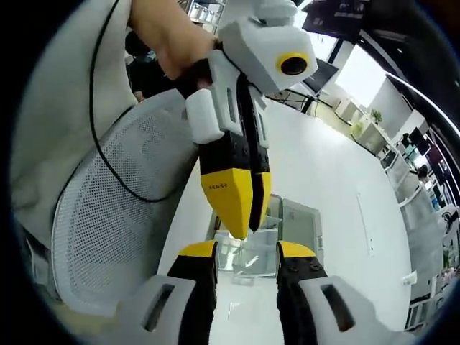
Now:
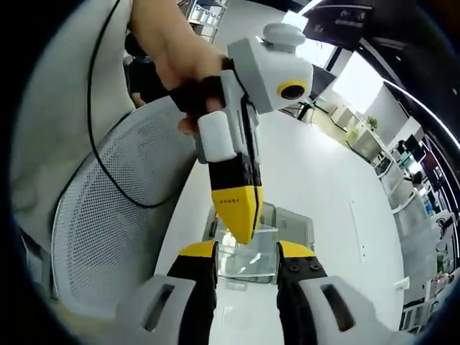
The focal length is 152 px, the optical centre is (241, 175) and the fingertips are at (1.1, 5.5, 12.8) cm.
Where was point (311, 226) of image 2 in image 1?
[318, 218]
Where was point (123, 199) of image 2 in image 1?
[125, 193]
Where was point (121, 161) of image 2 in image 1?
[123, 155]
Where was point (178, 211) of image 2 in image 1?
[181, 208]
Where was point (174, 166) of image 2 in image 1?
[177, 160]
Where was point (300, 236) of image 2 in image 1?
[308, 229]
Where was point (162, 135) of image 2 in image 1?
[164, 130]
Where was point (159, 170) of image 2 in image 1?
[163, 164]
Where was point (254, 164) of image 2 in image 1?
[258, 149]
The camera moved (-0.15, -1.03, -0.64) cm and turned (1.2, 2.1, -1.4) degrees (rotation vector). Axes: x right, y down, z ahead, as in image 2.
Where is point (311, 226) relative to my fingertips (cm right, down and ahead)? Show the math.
Same point in image 1: (318, 218)
Lens distortion: too large to triangulate
Depth ≈ 33.1 cm
Right of the camera ≈ 17.2 cm
Down from the camera ≈ 12.5 cm
From the fingertips = (right, down, depth) - fingertips = (17.2, 12.5, 33.1) - (1.1, 5.5, 12.8) = (16.1, 7.0, 20.3) cm
Between the fingers? no
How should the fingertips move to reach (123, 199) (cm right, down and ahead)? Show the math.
Same point in image 1: (125, 193)
Lens distortion: too large to triangulate
Depth ≈ 18.9 cm
Right of the camera ≈ -19.2 cm
Down from the camera ≈ 3.9 cm
From the fingertips = (right, down, depth) - fingertips = (-19.2, 3.9, 18.9) - (1.1, 5.5, 12.8) = (-20.3, -1.6, 6.1) cm
Between the fingers? no
